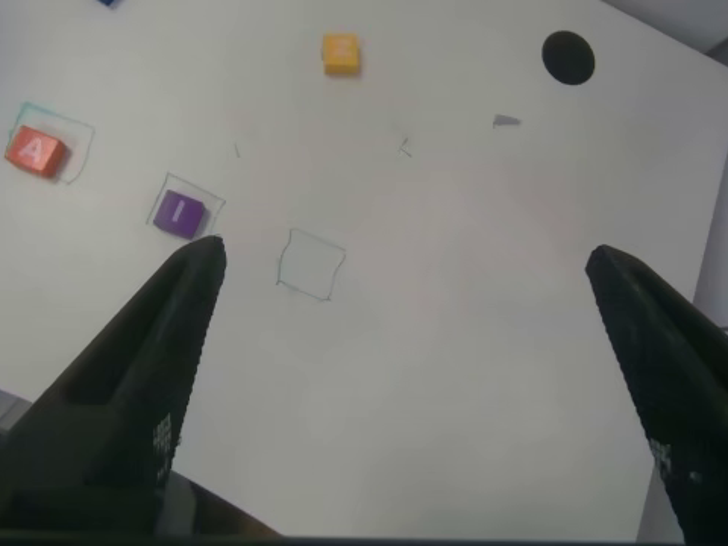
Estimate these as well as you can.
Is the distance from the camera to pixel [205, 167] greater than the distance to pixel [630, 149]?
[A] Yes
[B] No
B
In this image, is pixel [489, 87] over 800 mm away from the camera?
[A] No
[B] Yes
A
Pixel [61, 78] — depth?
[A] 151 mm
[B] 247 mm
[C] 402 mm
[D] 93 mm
C
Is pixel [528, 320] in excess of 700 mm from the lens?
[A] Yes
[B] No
B
